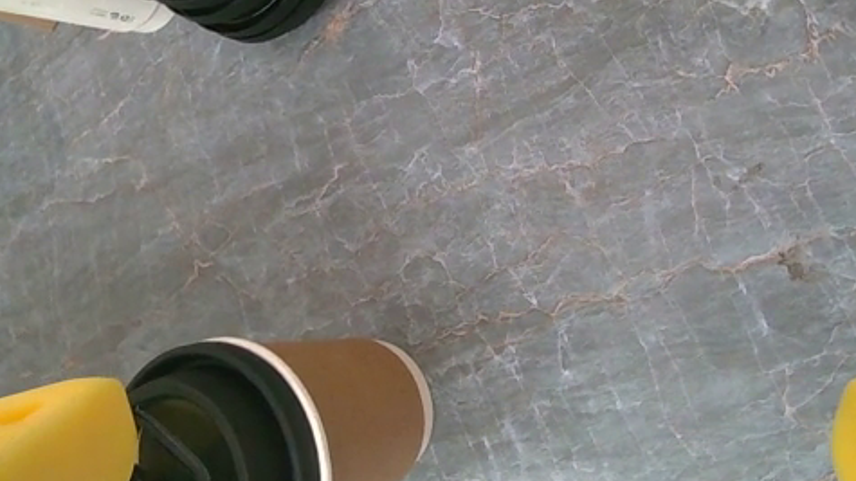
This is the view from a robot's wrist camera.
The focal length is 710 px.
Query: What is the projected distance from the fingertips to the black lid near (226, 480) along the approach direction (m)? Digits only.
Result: 0.08
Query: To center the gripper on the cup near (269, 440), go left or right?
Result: left
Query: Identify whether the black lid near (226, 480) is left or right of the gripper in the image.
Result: left
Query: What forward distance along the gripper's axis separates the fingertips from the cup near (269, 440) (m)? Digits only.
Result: 0.09
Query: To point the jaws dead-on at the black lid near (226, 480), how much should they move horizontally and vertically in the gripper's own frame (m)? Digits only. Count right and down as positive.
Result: [-0.08, 0.11]
